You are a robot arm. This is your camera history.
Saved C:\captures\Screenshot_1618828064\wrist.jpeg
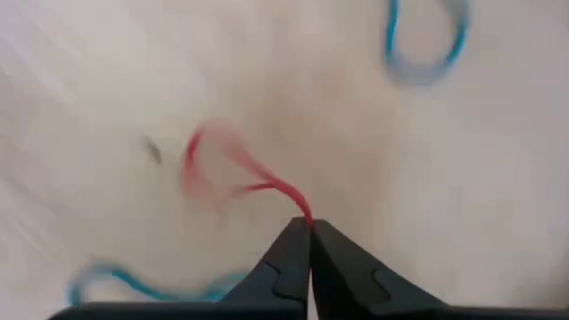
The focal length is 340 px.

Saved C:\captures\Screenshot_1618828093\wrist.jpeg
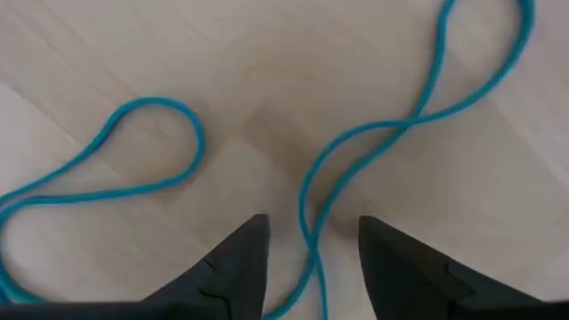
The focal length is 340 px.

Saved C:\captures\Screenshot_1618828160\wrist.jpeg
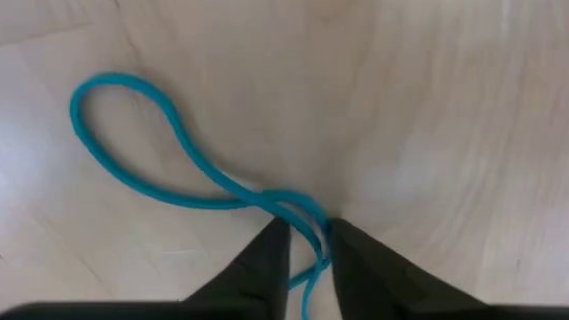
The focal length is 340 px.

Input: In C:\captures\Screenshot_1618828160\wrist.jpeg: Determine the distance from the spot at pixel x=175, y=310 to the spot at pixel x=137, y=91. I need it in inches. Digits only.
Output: 2.5
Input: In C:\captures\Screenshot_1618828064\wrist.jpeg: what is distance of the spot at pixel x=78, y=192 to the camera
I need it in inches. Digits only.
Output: 5.3
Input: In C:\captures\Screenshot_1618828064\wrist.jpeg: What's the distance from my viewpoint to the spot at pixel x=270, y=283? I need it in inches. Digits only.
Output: 2.5
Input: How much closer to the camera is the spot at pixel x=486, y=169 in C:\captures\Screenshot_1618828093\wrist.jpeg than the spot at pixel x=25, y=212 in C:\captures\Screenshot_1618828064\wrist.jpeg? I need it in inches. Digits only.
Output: 1.1
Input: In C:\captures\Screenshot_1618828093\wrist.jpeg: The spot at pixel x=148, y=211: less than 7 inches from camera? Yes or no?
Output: yes
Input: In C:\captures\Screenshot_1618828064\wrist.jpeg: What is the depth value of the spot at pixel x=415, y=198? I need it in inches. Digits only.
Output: 5.7
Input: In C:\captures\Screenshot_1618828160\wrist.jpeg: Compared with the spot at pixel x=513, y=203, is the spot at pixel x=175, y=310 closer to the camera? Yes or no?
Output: yes
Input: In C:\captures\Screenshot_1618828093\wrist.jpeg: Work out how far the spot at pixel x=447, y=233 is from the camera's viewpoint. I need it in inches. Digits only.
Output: 4.4
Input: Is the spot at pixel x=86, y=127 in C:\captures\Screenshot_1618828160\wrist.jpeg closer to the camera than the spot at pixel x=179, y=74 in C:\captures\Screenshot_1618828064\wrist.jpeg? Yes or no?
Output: yes
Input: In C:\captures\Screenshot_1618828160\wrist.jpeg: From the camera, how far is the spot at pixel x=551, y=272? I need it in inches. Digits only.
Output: 4.9
